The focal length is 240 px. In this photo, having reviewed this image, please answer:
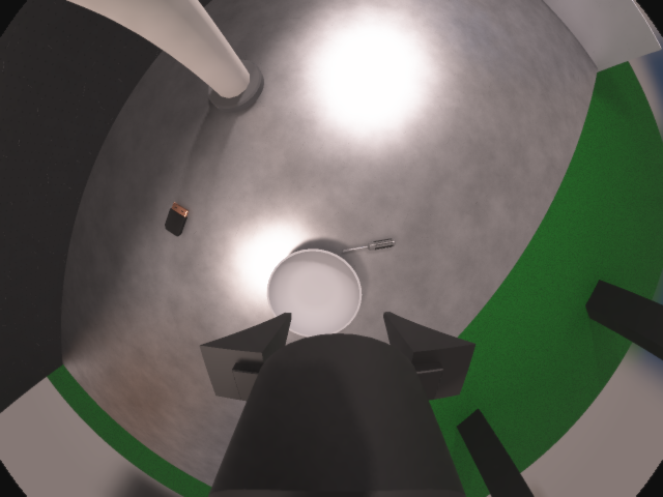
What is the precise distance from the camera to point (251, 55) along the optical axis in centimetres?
29.7

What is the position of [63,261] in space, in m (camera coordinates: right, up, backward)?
(-0.676, -0.033, -0.347)

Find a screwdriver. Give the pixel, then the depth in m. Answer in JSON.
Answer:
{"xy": [376, 244], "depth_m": 0.340}

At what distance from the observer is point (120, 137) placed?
31.4 centimetres

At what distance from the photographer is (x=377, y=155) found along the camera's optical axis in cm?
33.0

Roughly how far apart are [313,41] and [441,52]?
21.9 centimetres

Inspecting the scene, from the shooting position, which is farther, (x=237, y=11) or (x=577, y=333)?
(x=577, y=333)

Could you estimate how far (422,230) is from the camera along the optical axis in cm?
34.9

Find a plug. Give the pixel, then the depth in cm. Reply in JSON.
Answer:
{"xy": [176, 220], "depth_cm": 33.7}

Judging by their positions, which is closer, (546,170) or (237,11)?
(237,11)

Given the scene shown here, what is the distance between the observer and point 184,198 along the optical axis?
13.34 inches

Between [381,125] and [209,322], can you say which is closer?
[381,125]

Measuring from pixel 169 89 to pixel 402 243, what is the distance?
48.4 cm

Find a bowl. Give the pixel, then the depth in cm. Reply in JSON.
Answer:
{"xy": [315, 292], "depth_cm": 36.2}

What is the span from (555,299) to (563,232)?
479 millimetres

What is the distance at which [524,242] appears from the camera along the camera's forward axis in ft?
1.16

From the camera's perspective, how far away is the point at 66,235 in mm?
330

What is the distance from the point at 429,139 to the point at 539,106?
0.969ft

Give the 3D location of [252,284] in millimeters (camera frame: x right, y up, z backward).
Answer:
(-123, -56, -364)

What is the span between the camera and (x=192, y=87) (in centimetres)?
30.4
